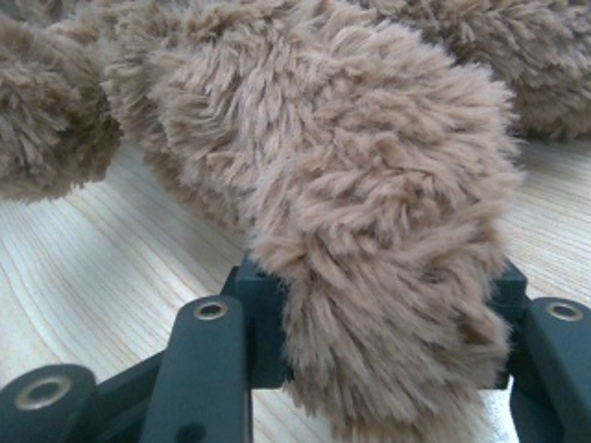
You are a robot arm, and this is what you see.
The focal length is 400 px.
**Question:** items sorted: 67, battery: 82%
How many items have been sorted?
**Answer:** 67 items have been sorted.

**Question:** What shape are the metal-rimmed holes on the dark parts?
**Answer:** They are round.

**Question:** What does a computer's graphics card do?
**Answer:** It processes and produces the images shown on the screen.

**Question:** Need to know the nearer one: pixel (202, 165) or pixel (392, 251).
**Answer:** pixel (392, 251)

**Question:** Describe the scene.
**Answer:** A fluffy brown plush toy lies on a pale surface with a wood-grain pattern. Part of it is in front of a dark gripper, whose jointed parts show along the bottom of the view.

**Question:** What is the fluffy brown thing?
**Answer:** It looks like part of a plush toy with brown fur.

**Question:** The bear at (372, 222) is how far from the camera, in meters?
**Answer:** 0.069m

